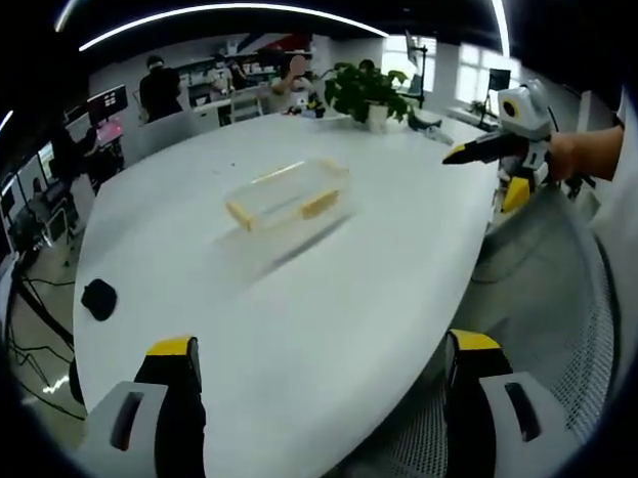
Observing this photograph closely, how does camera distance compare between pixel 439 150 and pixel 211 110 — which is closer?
pixel 439 150

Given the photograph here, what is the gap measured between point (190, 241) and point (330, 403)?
322mm

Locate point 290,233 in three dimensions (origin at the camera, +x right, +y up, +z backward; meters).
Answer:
(-0.045, 0.008, -0.337)

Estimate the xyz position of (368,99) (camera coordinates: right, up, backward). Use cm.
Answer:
(18.4, 52.7, -68.5)

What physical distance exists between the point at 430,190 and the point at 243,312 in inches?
17.43

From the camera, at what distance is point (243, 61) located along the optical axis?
3.02 m

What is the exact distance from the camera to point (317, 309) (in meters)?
0.24

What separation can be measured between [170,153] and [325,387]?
103.6 centimetres

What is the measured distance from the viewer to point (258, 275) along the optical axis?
27.7 cm

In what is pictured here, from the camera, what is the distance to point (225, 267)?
28.6 centimetres

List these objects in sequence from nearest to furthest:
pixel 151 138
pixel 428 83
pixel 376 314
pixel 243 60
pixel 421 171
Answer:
pixel 376 314
pixel 421 171
pixel 151 138
pixel 243 60
pixel 428 83

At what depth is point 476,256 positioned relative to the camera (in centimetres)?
29.0

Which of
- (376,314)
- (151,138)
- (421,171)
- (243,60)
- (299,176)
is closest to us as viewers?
(376,314)

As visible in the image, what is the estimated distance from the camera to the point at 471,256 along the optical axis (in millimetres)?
290

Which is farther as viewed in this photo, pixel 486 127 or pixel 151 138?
pixel 486 127

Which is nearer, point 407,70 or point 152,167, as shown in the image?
point 152,167

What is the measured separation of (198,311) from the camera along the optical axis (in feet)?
0.76

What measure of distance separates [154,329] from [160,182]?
508 millimetres

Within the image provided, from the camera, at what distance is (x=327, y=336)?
8.48 inches

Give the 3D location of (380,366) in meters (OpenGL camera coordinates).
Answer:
(0.062, -0.130, -0.186)

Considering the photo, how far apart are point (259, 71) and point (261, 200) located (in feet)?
15.07

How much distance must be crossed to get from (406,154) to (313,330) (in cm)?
59.5

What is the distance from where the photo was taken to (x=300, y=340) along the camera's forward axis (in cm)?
21.2
